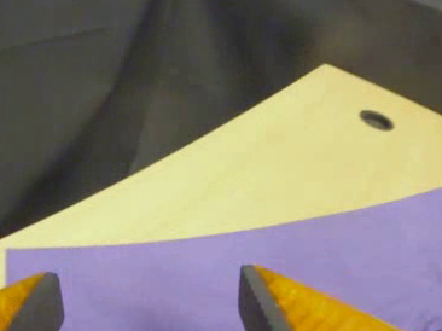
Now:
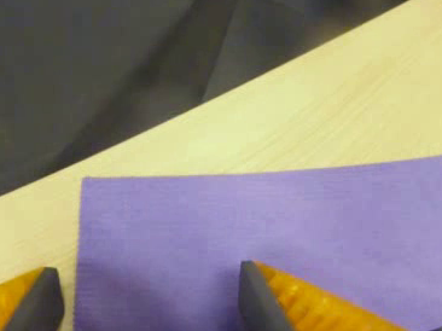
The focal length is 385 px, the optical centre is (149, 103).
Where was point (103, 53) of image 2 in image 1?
[31, 134]
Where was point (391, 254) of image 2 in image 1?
hidden
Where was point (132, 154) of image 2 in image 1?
[44, 231]
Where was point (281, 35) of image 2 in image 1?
[197, 109]
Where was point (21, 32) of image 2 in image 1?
out of view
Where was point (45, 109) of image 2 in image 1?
out of view
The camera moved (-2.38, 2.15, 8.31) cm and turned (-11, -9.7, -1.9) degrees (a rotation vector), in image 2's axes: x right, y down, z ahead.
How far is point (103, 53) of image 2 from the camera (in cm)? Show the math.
In image 1: (31, 134)
Lens distortion: too large to triangulate
Estimated depth ≈ 72.5 cm
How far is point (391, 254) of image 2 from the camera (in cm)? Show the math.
In image 1: hidden, so can't triangulate
Estimated depth ≈ 15.3 cm
